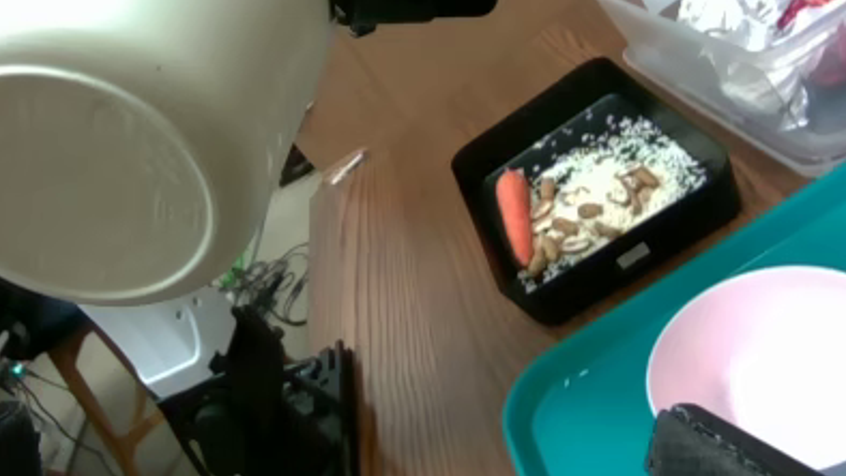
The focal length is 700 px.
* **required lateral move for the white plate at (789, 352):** Right
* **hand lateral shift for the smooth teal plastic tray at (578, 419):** Right by 144 millimetres
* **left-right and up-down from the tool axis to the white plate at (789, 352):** Right by 236 millimetres, down by 163 millimetres
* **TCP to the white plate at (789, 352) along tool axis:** 231 millimetres
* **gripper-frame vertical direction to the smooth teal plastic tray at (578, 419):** Down
